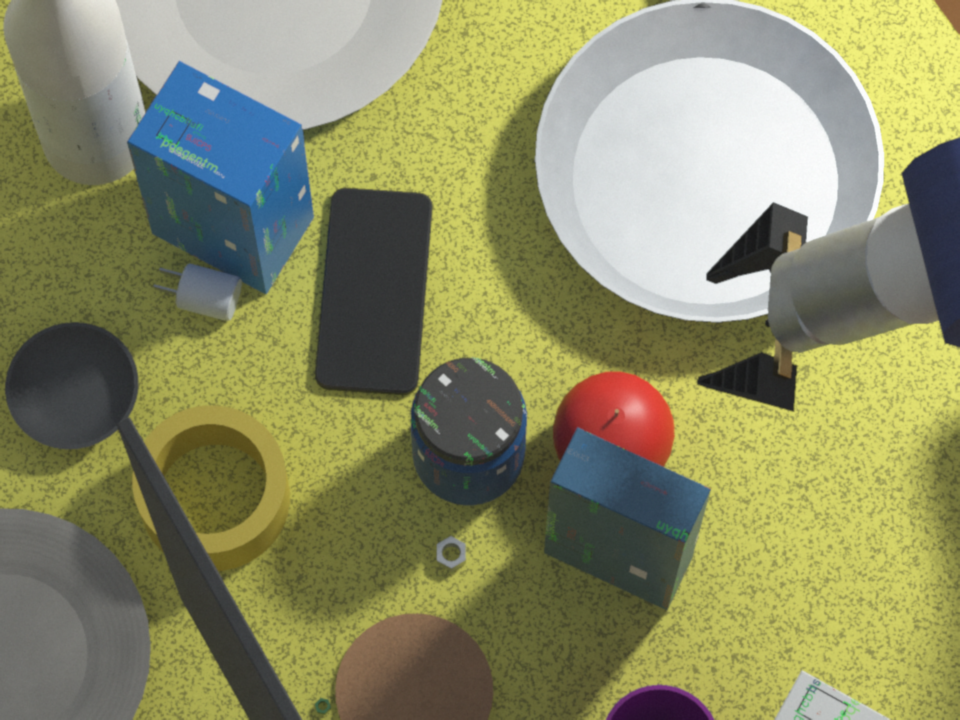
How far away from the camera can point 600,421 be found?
2.016 metres

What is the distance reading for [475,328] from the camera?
6.939 feet

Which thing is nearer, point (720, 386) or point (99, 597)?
point (720, 386)

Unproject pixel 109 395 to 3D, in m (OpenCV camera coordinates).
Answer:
(-0.254, 0.024, 2.094)

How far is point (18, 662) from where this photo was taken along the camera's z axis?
2035mm

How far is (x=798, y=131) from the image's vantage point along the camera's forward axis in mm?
2158

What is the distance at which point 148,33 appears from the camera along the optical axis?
7.117ft

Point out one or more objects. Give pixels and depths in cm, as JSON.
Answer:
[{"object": "jar", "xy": [468, 431], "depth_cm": 198.3}, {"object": "box", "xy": [222, 176], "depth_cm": 196.8}]

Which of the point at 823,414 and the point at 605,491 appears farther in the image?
the point at 823,414

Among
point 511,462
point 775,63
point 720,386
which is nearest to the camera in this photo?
point 720,386

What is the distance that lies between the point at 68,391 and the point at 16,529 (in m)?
0.105

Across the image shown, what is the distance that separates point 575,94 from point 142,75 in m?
0.304

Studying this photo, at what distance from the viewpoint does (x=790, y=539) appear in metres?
2.068

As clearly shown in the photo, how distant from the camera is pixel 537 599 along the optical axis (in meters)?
2.054

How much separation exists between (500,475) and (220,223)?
0.250 meters

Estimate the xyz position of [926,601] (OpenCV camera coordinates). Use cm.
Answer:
(30.0, 16.2, 205.5)

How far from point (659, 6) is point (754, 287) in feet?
0.685

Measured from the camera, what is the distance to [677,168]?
2149 millimetres
